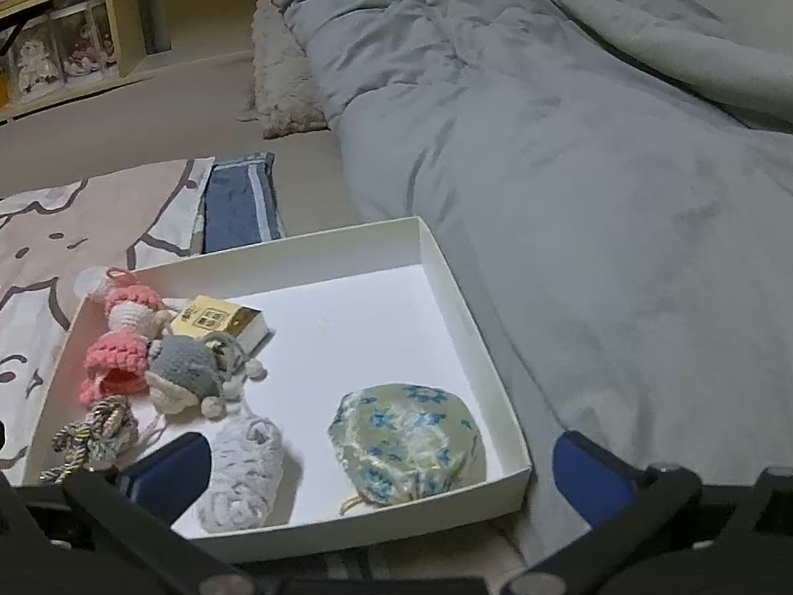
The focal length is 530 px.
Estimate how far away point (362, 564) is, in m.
0.290
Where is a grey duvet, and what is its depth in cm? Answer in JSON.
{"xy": [693, 237], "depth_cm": 29.0}
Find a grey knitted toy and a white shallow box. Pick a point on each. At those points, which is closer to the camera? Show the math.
Grey knitted toy: pixel (187, 371), depth ≈ 35.0 cm
White shallow box: pixel (361, 307), depth ≈ 45.2 cm
Compare the depths: 35.0 < 45.2
Closer: grey knitted toy
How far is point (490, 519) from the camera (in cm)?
30.7
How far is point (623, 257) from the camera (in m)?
0.287
